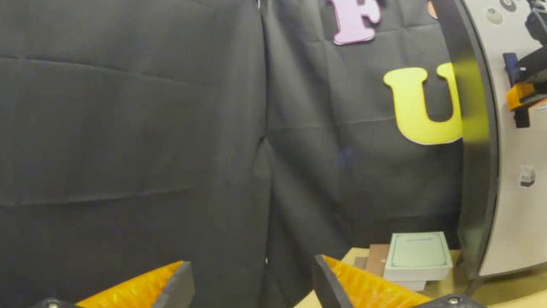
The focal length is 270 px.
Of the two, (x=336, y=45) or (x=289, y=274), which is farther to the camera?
(x=289, y=274)

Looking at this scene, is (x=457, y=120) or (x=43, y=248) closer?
(x=43, y=248)

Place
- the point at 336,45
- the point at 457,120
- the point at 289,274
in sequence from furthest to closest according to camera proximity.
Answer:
the point at 289,274 → the point at 336,45 → the point at 457,120

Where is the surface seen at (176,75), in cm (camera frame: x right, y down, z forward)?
(-37.4, -34.0, 93.7)

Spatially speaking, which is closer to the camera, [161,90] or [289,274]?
[161,90]

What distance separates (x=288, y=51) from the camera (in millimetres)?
1009

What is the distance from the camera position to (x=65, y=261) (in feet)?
1.933

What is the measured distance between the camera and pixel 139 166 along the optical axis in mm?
832

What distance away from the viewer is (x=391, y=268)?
576 millimetres

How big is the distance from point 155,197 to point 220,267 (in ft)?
1.668

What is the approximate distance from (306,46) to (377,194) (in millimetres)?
714

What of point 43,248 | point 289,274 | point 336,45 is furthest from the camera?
point 289,274

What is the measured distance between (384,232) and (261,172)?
57.7 cm

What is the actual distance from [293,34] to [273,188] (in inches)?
29.27

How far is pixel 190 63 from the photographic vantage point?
980mm

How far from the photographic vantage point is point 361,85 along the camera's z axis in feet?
3.079

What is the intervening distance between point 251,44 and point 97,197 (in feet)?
3.075

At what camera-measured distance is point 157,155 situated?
88.8 cm

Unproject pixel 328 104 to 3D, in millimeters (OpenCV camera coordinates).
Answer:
(214, -213, 986)

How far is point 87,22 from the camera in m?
0.600

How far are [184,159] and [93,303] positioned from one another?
0.934 m

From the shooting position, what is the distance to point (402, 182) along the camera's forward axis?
2.946 feet

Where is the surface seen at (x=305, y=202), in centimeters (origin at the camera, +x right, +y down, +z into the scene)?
(13.0, 22.2, 105.3)
